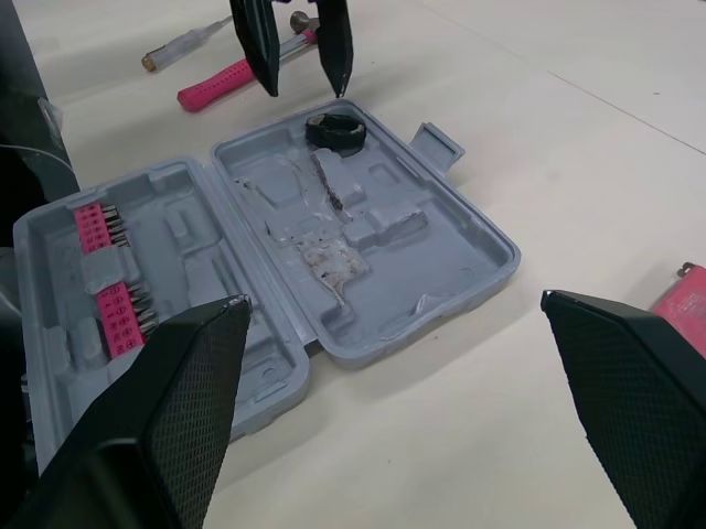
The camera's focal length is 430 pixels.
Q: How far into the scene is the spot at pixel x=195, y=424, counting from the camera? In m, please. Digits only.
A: 0.070
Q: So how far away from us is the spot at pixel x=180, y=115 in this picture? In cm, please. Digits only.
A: 37.4
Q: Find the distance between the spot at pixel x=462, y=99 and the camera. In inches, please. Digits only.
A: 14.5
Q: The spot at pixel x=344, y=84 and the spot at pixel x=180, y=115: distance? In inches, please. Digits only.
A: 6.1
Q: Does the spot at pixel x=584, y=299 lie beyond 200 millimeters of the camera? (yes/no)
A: no
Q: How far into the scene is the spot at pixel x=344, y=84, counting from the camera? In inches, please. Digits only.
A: 12.4
